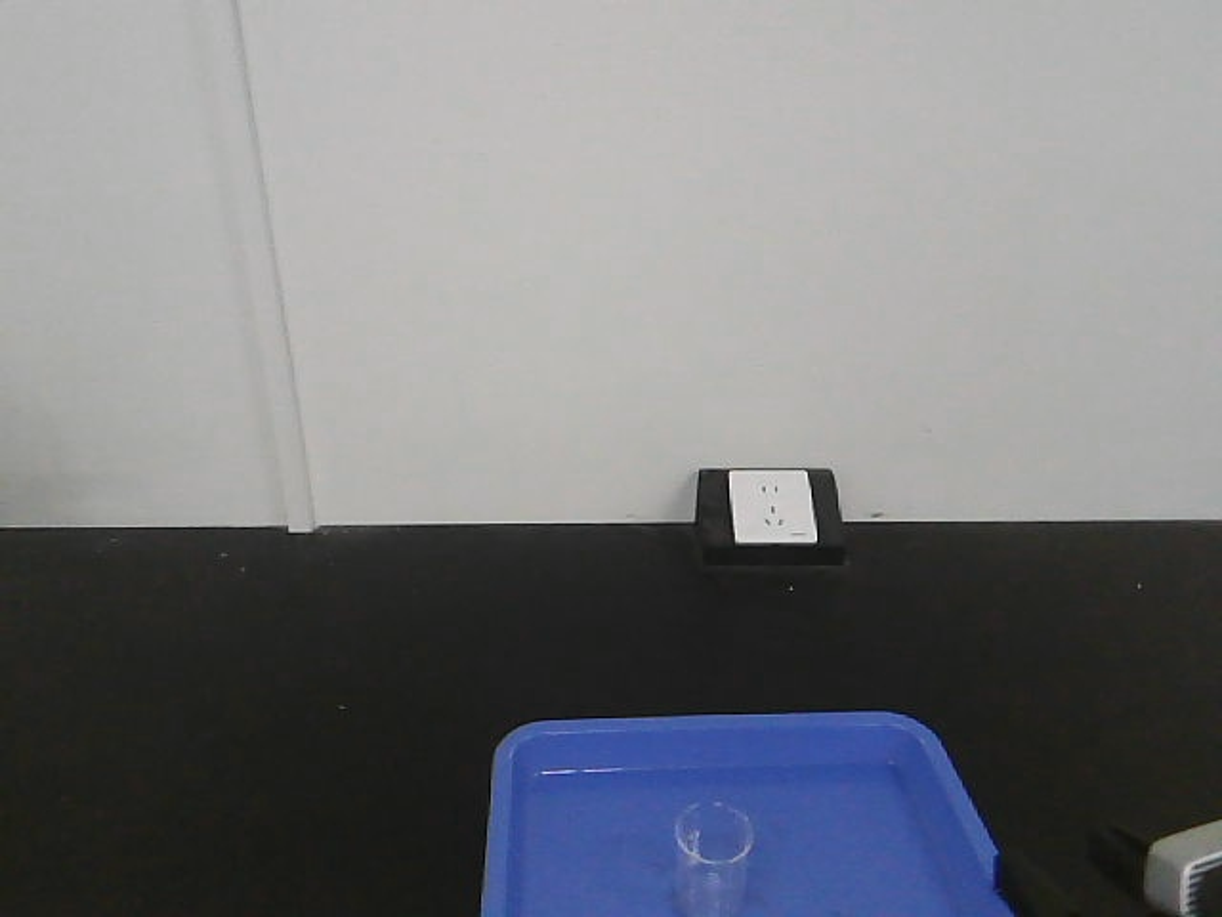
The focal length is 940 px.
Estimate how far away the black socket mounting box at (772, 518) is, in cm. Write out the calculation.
True size ≈ 11.0 cm
Edge pixels: (772, 469), (772, 568)
Size in the image = 568 - 469 = 99 px
Depth = focal length * true size / size in the image = 940 * 11.0 / 99 = 104.4 cm
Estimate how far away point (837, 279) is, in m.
0.939
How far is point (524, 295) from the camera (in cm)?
94.4
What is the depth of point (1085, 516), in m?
1.057
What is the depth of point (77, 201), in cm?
89.7
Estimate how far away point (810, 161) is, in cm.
89.5
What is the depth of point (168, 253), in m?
0.924
